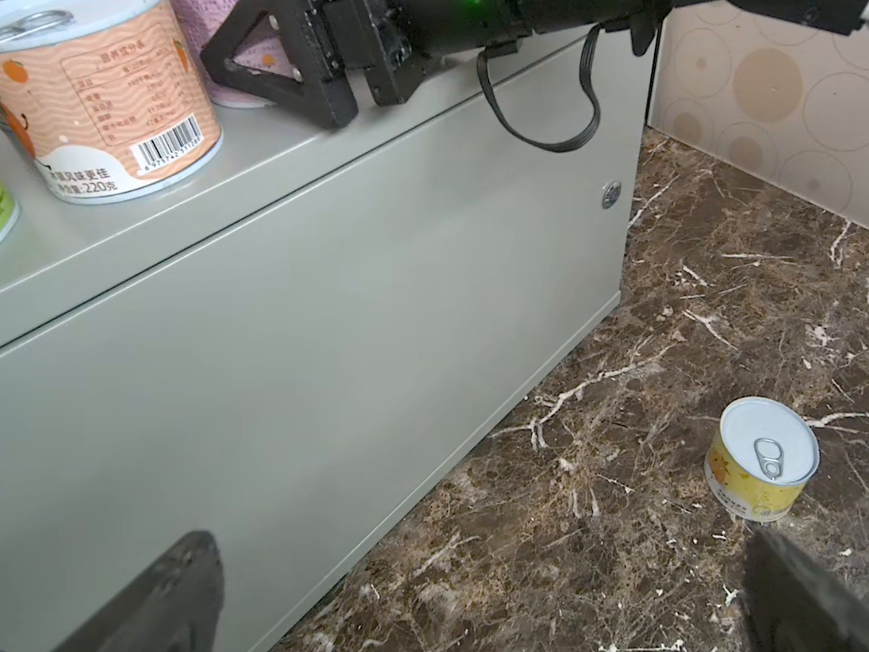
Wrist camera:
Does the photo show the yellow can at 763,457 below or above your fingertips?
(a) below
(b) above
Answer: (b)
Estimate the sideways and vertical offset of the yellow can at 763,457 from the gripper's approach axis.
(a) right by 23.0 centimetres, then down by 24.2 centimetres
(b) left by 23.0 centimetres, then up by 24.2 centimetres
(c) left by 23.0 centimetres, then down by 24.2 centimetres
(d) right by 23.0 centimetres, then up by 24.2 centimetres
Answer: (a)
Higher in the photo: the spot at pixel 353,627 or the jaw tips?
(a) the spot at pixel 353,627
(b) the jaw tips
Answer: (b)
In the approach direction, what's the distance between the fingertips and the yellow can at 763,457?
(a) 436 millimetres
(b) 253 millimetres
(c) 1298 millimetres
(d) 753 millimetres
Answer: (b)
